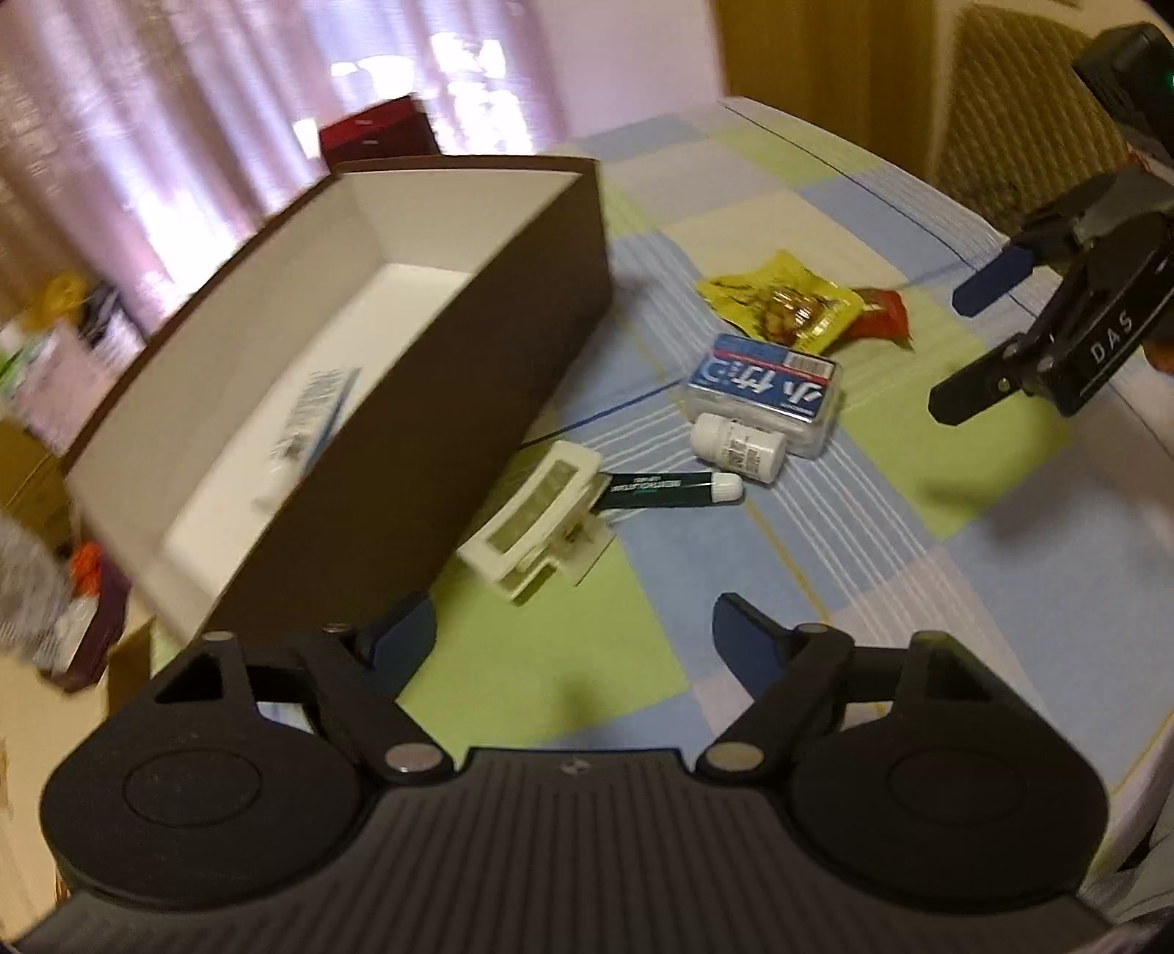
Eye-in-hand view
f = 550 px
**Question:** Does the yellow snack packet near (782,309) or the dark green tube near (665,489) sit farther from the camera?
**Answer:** yellow snack packet

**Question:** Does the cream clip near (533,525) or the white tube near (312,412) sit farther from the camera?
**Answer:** white tube

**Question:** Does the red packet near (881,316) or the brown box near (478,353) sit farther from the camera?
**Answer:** red packet

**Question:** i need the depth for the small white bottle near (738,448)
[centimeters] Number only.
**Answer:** 26

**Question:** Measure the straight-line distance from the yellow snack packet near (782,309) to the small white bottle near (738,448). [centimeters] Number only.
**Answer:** 12

